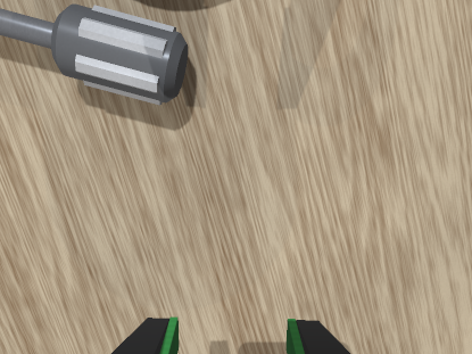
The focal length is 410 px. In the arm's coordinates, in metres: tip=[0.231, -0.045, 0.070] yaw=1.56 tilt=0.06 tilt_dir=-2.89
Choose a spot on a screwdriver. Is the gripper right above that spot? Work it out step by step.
Screwdriver: at (90, 44)
Where the gripper would land: (236, 243)
Offset right in the picture ≈ -0.048 m
Offset up in the picture ≈ 0.074 m
Picture right, in the arm's axes = (cos(yaw), sin(yaw)) = (cos(1.56), sin(1.56)) = (0.011, 1.000)
Picture up, in the arm's axes = (-sin(yaw), cos(yaw)) = (-1.000, 0.011)
Move = offset right × picture right + offset up × picture up = -0.048 × (0.011, 1.000) + 0.074 × (-1.000, 0.011) = (-0.075, -0.047) m
Goal = tip + move = (0.231, -0.045) + (-0.075, -0.047) = (0.156, -0.092) m
Distance to move = √((-0.075)² + (-0.047)²) = 0.089 m
Lined up (within 0.02 m)? 0.089 ≥ 0.02, so no
